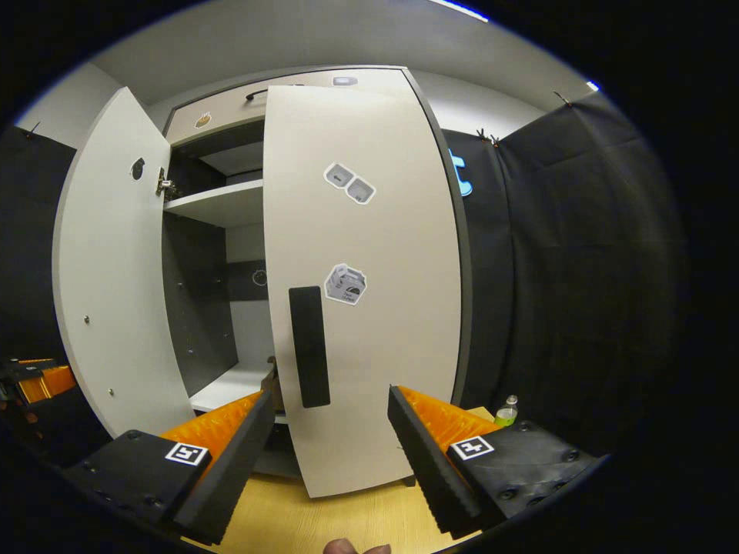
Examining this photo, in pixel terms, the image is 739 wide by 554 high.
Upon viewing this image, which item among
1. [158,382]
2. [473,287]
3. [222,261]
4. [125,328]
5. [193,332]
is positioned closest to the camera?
[125,328]

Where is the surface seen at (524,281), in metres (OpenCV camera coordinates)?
(0.746, 0.016, 1.006)

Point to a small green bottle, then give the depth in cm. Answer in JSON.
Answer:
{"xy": [506, 412], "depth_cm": 52.4}

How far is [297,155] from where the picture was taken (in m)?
0.288

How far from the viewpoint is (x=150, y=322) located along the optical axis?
0.911 feet

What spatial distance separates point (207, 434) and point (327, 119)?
416 millimetres

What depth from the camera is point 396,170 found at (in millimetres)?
316

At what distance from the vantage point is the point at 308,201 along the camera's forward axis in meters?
0.292

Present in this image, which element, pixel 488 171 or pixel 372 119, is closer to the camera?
pixel 372 119

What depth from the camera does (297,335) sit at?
11.51 inches

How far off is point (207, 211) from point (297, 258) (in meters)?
0.307

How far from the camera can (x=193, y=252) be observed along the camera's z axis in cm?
44.6

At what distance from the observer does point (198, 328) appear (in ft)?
1.441

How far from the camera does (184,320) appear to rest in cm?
39.0

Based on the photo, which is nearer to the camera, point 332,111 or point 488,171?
point 332,111

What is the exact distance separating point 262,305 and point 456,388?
1.733 feet

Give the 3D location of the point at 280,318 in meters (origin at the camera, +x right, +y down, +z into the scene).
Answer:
(-0.109, 0.059, 0.288)
